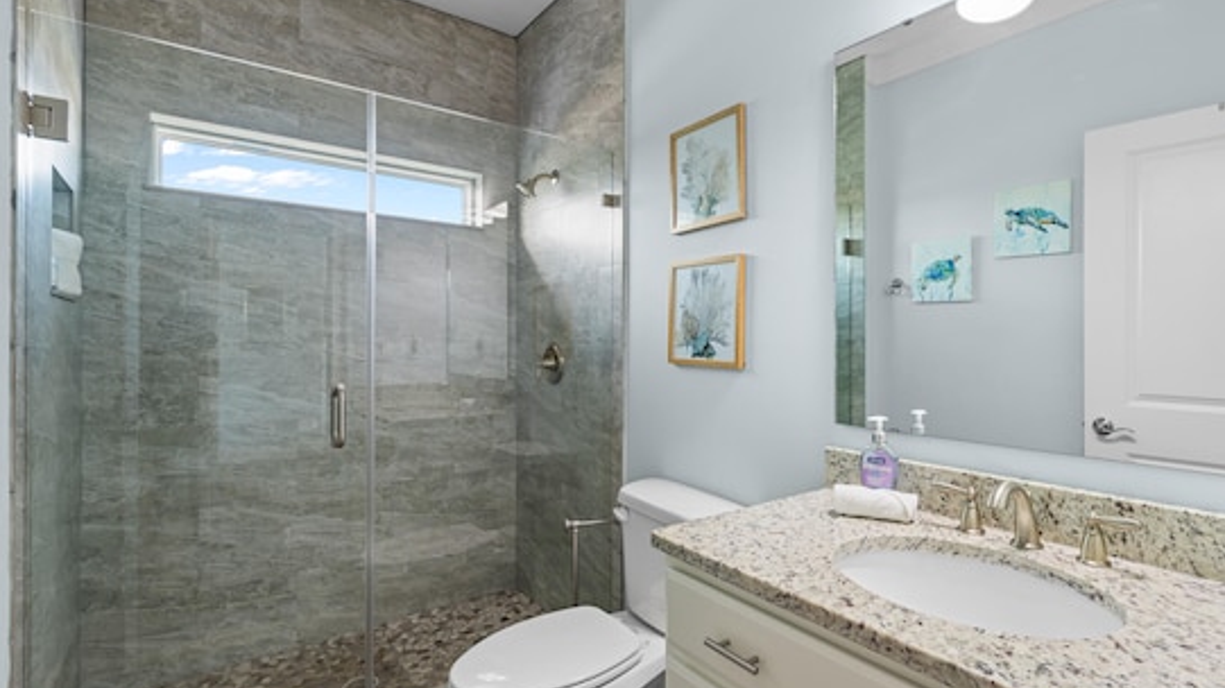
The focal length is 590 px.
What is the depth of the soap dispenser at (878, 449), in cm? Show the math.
Edges: (879, 415), (878, 489)
Physical size ≈ 15.3 cm
Apparent size = √((879 − 878)² + (489 − 415)²) = 74 px
Distance = focal length × physical size / apparent size = 590 × 15.3 / 74 = 122.0 cm
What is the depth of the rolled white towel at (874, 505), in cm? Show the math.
Edges: (831, 498), (917, 508)
Physical size ≈ 16.9 cm
Apparent size = √((917 − 831)² + (508 − 498)²) = 87 px
Distance = focal length × physical size / apparent size = 590 × 16.9 / 87 = 114.6 cm
